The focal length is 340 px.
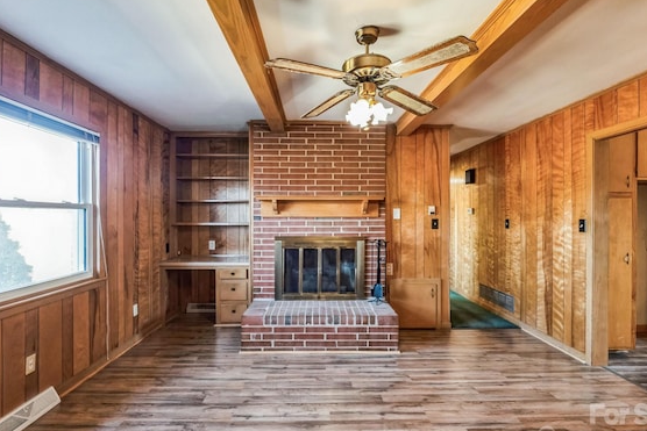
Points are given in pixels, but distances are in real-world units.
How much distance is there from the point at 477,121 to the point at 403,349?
2.61m

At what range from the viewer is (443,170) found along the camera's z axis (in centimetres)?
396

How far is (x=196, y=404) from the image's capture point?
2334 millimetres

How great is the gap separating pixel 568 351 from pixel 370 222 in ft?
7.59

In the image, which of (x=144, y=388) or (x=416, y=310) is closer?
(x=144, y=388)

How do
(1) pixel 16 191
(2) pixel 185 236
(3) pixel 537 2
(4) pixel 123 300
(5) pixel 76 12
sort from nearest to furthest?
(3) pixel 537 2 → (5) pixel 76 12 → (1) pixel 16 191 → (4) pixel 123 300 → (2) pixel 185 236

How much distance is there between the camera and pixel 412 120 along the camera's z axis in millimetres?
3292

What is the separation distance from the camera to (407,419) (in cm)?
211

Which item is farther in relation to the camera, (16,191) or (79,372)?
(79,372)

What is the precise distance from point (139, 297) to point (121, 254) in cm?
58

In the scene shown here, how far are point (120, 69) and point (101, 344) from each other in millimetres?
2261

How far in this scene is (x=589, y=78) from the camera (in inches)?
99.7

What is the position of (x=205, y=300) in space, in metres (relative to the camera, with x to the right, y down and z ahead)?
(-1.58, 1.15, 4.57)

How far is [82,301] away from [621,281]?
4805mm

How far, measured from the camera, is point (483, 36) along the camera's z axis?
1.91 metres

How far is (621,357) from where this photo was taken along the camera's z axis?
9.81 ft

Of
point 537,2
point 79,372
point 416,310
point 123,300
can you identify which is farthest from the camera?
point 416,310

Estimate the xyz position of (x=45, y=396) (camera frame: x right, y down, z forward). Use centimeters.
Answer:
(-187, 123, 232)

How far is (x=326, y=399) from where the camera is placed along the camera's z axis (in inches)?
93.2

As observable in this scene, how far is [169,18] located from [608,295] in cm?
395

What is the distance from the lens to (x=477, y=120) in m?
3.68

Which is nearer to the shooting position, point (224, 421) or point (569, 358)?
point (224, 421)

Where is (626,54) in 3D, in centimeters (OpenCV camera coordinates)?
(200, -106, 216)
